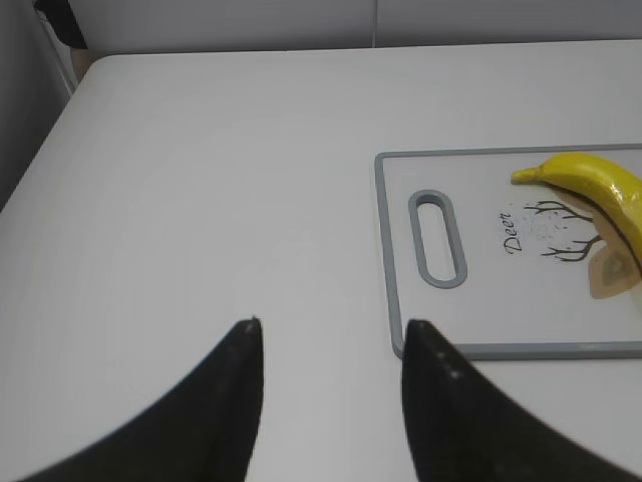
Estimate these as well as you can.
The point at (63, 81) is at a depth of sixty-nine centimetres.
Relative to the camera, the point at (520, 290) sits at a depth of forty centimetres.
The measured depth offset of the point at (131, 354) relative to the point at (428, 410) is twenty-nine centimetres.
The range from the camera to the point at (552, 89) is fifty-eight centimetres.
